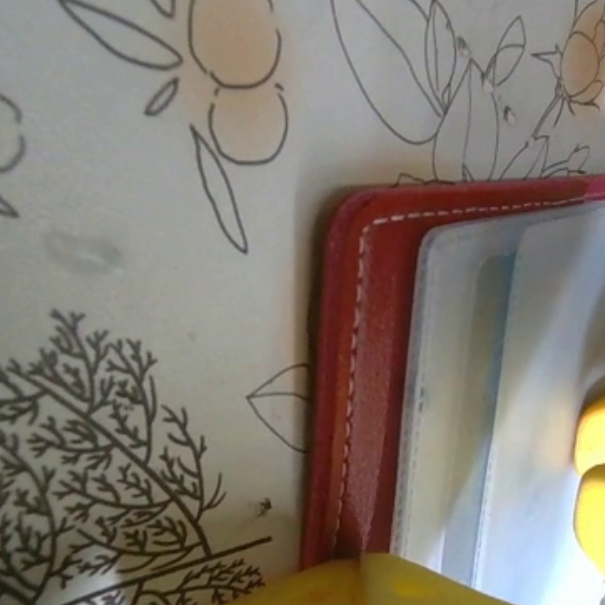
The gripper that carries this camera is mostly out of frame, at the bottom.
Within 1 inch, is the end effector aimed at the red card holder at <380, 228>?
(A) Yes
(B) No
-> B
